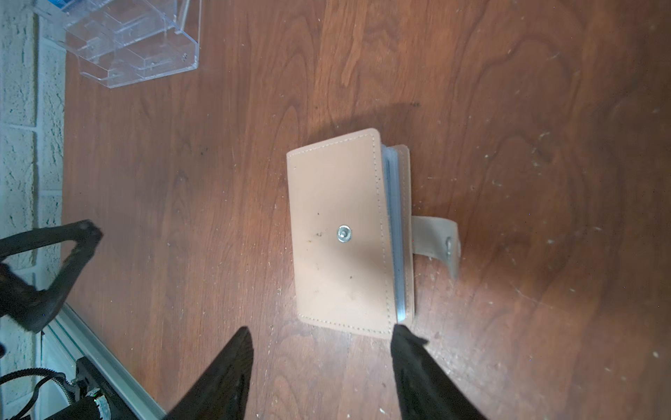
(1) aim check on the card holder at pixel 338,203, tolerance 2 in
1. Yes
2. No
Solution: 1
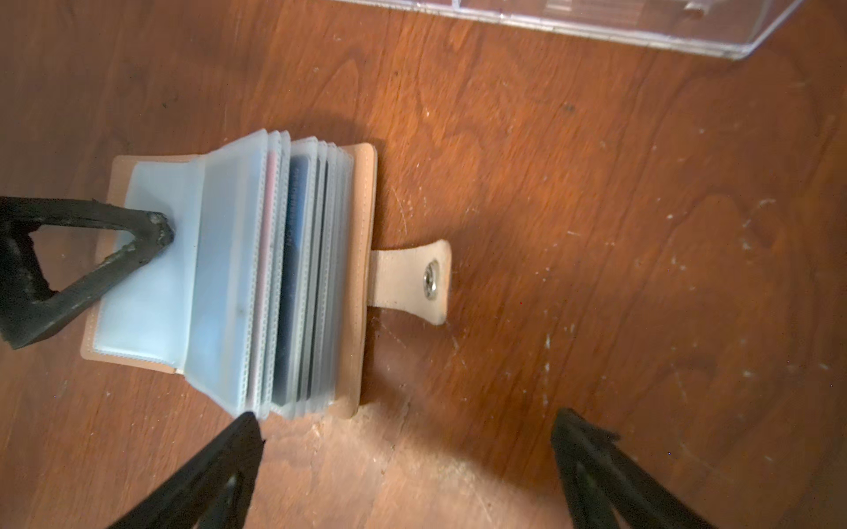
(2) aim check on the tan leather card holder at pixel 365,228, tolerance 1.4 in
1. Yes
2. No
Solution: 2
